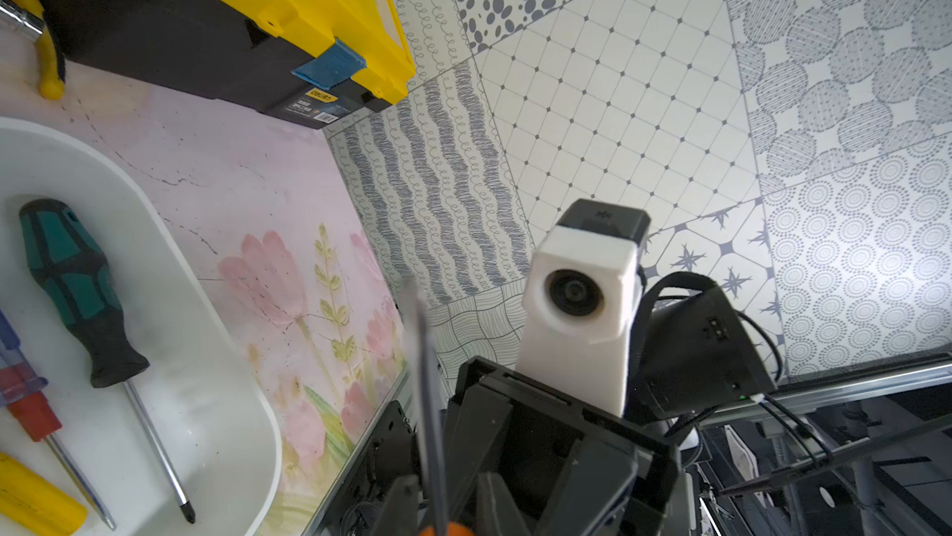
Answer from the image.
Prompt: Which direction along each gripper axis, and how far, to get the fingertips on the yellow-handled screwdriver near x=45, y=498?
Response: left 20.3 centimetres, down 8.1 centimetres and forward 5.6 centimetres

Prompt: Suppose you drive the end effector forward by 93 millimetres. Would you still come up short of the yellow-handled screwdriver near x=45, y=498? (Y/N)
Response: N

